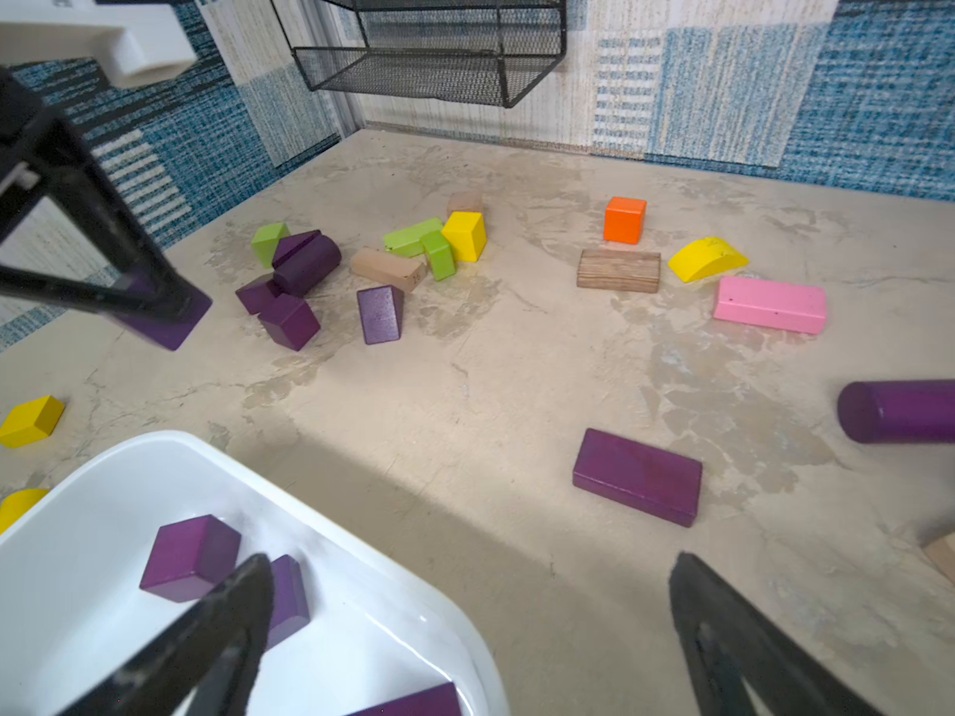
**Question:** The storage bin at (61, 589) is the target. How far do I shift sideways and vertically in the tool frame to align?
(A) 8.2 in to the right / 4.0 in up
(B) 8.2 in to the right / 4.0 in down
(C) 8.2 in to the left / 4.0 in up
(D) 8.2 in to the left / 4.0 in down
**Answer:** D

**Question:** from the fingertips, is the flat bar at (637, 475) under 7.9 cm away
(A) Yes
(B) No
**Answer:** B

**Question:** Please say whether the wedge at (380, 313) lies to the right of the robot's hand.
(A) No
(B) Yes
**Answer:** A

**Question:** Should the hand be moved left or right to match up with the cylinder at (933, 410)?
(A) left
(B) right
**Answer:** B

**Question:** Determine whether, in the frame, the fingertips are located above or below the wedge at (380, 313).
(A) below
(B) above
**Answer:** A

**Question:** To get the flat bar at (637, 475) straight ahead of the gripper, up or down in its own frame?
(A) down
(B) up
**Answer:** A

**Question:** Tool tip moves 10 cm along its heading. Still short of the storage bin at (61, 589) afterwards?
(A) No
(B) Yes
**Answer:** A

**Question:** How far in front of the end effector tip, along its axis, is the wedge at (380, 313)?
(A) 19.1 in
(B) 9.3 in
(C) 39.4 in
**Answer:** B

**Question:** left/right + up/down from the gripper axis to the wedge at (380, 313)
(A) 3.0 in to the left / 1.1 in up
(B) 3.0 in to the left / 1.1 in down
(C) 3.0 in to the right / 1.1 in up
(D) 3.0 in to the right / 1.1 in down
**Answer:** B

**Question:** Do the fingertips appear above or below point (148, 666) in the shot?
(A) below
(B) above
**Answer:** B

